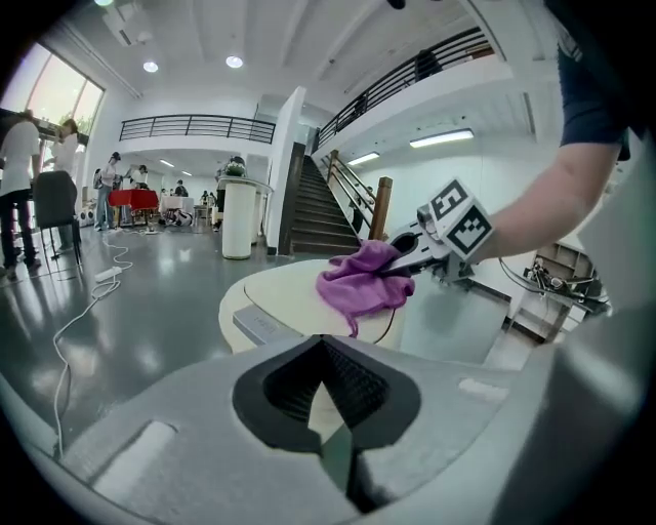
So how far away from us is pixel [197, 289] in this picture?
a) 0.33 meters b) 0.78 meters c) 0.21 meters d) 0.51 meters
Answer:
b
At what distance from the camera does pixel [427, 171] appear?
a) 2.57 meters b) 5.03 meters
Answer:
a
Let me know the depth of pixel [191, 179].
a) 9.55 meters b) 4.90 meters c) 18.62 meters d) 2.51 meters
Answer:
b
